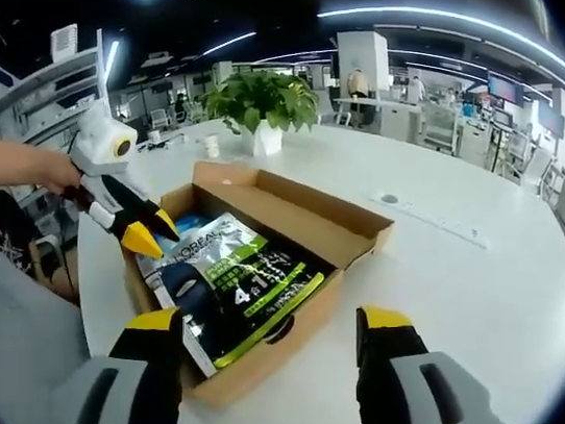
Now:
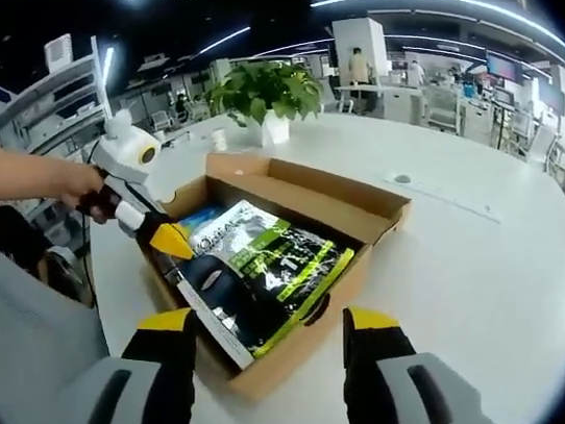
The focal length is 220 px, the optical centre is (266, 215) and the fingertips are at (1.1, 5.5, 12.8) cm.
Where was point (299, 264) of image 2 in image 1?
[269, 282]
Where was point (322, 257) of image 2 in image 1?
[292, 278]
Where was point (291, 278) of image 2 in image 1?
[259, 296]
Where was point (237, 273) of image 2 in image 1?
[210, 284]
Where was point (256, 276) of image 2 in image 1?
[227, 289]
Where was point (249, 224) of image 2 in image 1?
[229, 237]
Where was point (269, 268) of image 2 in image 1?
[240, 283]
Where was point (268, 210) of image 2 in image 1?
[249, 225]
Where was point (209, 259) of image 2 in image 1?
[186, 268]
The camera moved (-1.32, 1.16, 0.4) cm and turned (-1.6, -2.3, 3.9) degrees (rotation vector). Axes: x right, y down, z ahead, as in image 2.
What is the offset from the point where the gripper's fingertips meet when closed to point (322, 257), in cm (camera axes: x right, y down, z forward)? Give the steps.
Same point in image 1: (292, 278)
Lens distortion: too large to triangulate
Depth by eye: about 18.6 cm
Right of the camera: about 4.9 cm
Down from the camera: about 3.7 cm
Offset = (right, down, depth) - fingertips = (4.9, 3.7, 18.6) - (1.1, 5.5, 12.8) = (3.8, -1.8, 5.8) cm
Between the fingers? no
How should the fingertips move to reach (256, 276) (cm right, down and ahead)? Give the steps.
Same point in image 1: (227, 289)
Lens distortion: too large to triangulate
Depth by eye: about 19.0 cm
Right of the camera = (x - centre x) * depth / focal length = (256 - 266) * 19.0 / 220 = -0.9 cm
Down from the camera = (y - centre y) * depth / focal length = (276 - 215) * 19.0 / 220 = 5.3 cm
Offset = (right, down, depth) - fingertips = (-0.9, 5.3, 19.0) - (1.1, 5.5, 12.8) = (-2.0, -0.2, 6.2) cm
Between the fingers? no
